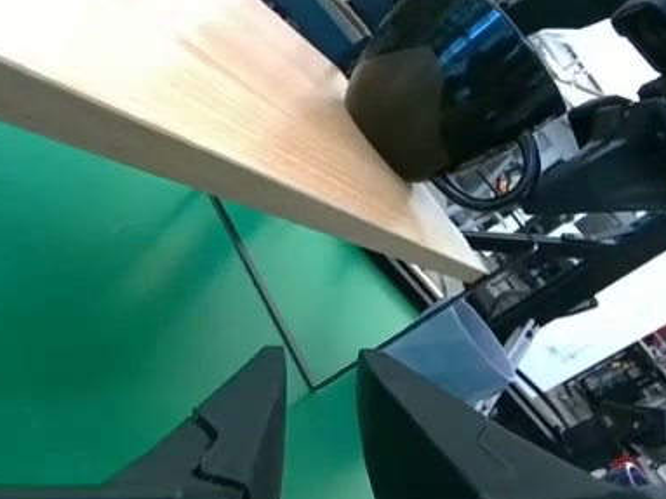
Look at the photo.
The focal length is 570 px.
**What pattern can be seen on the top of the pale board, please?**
Light wood grain

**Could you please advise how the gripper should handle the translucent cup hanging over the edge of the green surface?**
Grip it gently by its sides, as it looks like thin plastic that could be squashed or knocked off the edge.

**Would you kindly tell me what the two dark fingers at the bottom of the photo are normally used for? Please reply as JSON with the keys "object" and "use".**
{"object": "gripper fingers", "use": "grasping and holding objects"}

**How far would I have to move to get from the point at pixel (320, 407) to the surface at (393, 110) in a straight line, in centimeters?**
20.4cm

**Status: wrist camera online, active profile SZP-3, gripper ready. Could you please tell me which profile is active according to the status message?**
The active profile is SZP-3.

